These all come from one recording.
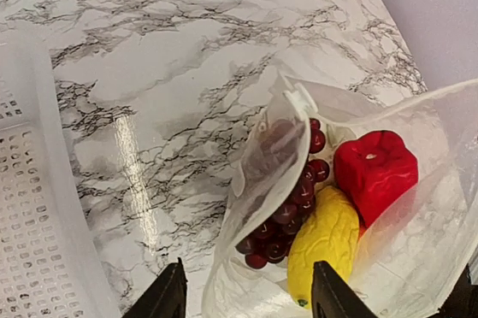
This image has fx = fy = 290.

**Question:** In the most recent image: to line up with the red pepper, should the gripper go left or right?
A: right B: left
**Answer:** A

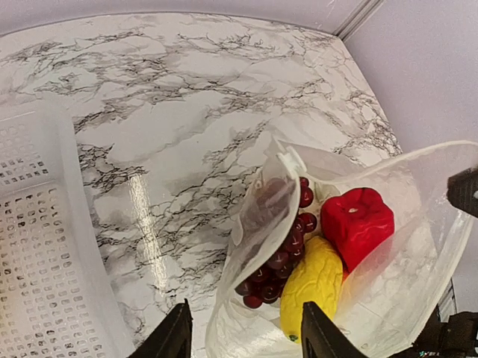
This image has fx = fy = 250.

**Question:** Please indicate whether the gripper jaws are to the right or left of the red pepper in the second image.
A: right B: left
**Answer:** B

